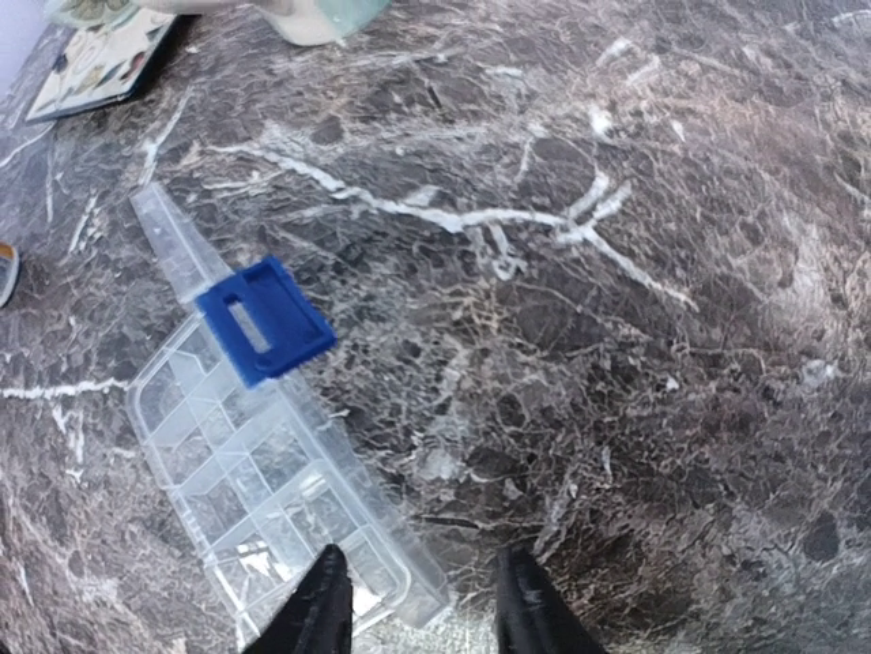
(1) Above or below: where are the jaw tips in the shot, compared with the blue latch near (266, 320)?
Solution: below
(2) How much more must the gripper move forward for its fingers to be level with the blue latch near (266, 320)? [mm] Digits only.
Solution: 20
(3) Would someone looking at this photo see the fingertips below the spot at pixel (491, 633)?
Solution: no
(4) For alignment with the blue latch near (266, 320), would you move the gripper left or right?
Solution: left
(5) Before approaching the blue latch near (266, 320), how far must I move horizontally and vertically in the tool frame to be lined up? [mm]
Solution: left by 32, up by 50
